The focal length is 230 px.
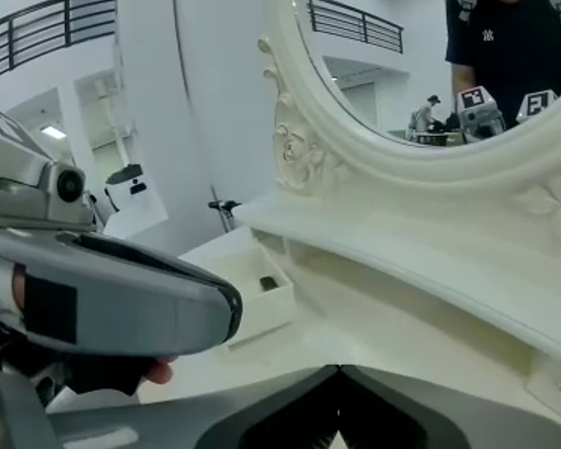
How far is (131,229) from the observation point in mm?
1091

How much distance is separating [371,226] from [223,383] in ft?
0.868

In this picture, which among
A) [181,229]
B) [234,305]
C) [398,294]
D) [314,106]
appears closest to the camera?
[234,305]

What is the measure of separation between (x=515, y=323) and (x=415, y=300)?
0.529 feet

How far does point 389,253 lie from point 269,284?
0.190 metres

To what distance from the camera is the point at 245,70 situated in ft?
1.879

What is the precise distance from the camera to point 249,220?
1.400 feet

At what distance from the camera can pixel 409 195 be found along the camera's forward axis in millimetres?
265

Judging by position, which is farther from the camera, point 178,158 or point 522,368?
point 178,158

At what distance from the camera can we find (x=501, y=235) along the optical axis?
174 mm

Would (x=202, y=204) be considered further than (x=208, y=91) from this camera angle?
Yes

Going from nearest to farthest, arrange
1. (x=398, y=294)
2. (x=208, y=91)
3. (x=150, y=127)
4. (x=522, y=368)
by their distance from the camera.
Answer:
(x=522, y=368)
(x=398, y=294)
(x=208, y=91)
(x=150, y=127)

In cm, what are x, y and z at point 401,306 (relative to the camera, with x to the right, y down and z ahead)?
(15.3, 10.6, 25.2)

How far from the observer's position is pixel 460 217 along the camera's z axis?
0.214m

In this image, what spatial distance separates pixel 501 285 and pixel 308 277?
27.9 cm

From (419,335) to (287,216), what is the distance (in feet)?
0.905

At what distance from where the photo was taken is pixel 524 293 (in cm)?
11.1

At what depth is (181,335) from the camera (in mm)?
72

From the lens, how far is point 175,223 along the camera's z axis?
1091 millimetres

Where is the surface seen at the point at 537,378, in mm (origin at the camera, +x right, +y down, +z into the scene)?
(211, 130, 86)

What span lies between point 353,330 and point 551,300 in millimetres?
209

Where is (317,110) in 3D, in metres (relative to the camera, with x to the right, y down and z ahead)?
(0.051, -0.179, 0.344)
